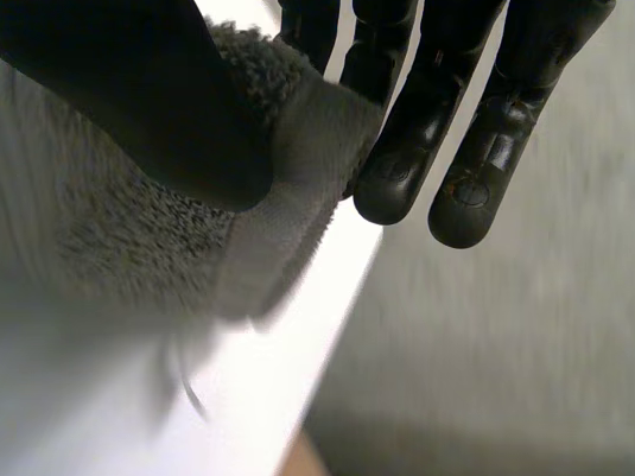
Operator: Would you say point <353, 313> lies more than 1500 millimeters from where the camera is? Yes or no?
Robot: No.
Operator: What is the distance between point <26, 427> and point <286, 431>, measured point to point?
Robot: 17.3 centimeters.
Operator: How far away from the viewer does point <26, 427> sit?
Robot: 18.2 centimeters.
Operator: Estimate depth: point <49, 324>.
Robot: 20.1 centimeters.
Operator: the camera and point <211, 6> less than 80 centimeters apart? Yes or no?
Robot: Yes.
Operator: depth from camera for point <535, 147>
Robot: 56.6 centimeters.
